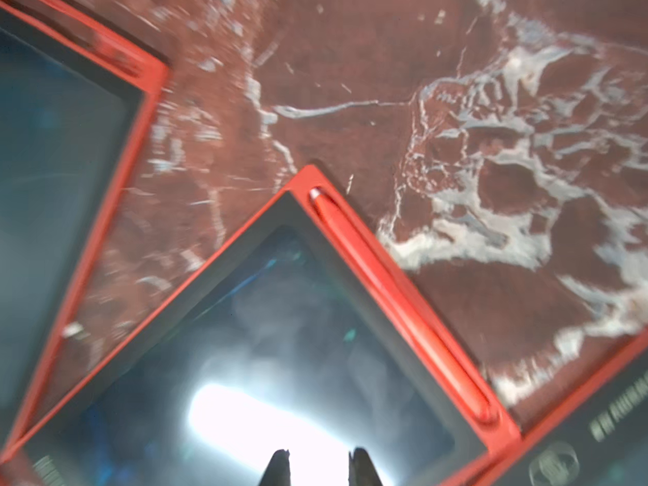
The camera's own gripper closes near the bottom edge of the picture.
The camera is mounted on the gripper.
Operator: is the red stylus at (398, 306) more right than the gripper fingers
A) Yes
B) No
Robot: A
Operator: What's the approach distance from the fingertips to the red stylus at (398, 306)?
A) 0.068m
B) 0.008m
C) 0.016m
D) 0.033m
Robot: A
